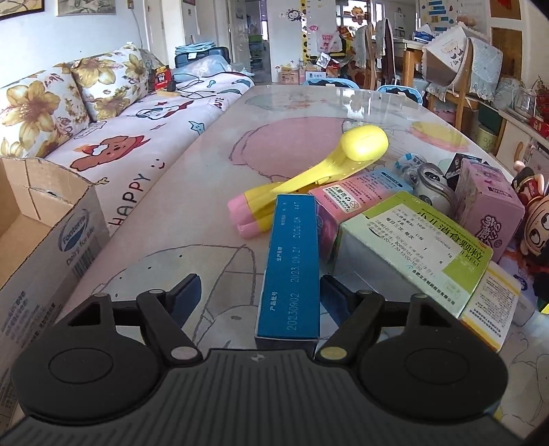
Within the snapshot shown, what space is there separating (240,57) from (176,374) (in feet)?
14.392

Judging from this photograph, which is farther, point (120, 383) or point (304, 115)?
point (304, 115)

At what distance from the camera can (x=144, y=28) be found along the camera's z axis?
1.369m

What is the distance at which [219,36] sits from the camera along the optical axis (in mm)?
2900

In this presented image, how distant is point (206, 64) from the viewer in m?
1.262

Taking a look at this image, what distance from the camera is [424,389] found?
1.57 inches

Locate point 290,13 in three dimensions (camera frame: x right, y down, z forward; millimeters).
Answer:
(439, -2990, 2838)

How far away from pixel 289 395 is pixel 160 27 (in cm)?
233.9

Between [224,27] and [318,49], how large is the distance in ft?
4.682

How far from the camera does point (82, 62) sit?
0.722 meters

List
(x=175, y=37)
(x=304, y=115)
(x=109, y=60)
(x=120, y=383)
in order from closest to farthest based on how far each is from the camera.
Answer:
(x=120, y=383) < (x=304, y=115) < (x=109, y=60) < (x=175, y=37)

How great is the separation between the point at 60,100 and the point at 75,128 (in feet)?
0.433

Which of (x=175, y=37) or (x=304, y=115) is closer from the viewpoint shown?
(x=304, y=115)

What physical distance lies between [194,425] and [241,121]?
1.283 feet

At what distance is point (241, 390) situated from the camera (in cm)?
4.7

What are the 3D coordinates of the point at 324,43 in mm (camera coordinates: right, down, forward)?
(942, -2562, 3024)

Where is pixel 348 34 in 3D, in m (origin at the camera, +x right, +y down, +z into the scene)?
(1.295, -2.686, 2.877)

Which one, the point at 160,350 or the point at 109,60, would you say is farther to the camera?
the point at 109,60

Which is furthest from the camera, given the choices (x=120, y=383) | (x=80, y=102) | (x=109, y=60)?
(x=109, y=60)

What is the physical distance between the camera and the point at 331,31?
2.909 m

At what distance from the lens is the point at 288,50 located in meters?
3.206

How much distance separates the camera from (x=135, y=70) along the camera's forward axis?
101.8cm

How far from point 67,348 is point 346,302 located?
105mm
